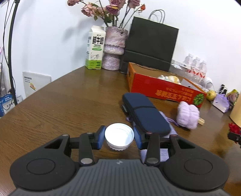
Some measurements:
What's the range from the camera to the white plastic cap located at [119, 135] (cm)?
about 13.6 centimeters

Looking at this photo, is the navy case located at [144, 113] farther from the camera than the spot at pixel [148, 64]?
no

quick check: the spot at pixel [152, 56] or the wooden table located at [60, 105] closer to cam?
the wooden table located at [60, 105]

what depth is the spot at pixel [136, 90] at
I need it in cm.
about 36.0 centimeters

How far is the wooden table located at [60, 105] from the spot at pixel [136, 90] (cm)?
about 23.4 centimeters

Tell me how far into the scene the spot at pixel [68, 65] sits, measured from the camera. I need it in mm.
about 725 millimeters

